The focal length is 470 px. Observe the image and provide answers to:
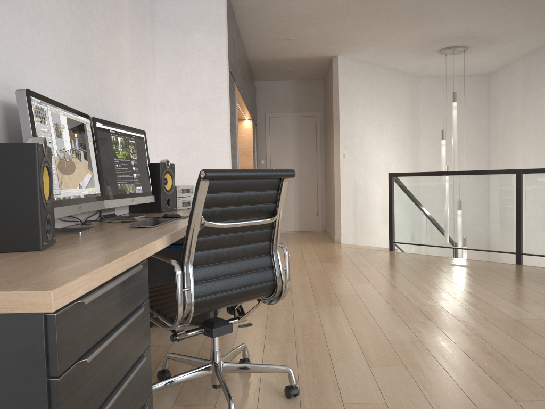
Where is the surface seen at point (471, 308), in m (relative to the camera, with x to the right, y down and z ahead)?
(1.42, 0.74, 3.36)

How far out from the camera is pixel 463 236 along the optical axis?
17.7 ft

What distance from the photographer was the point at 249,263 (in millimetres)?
1965

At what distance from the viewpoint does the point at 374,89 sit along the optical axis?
739 centimetres

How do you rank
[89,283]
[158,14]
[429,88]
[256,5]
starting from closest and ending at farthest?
[89,283] → [158,14] → [256,5] → [429,88]

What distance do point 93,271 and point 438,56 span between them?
6.88 m

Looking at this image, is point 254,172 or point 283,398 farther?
point 283,398

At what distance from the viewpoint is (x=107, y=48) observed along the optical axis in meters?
2.84

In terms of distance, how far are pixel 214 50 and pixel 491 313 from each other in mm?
2869

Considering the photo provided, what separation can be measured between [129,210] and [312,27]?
11.2 feet

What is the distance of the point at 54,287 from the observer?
92 centimetres

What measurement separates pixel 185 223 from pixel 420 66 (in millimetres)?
6358

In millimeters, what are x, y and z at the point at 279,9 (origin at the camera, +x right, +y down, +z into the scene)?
(74, -2008, 4872)

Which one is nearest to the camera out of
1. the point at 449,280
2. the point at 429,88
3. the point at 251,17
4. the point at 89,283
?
the point at 89,283

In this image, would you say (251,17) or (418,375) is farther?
(251,17)

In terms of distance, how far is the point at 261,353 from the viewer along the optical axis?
259 centimetres

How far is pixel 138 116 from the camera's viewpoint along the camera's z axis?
11.2 ft

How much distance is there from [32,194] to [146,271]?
0.41 meters

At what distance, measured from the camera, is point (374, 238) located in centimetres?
746

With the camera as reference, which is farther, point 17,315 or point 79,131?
point 79,131

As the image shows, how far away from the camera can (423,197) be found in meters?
5.73

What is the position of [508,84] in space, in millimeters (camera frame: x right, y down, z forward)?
(3787, -1917, 7572)

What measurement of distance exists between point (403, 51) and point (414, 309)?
4426 mm
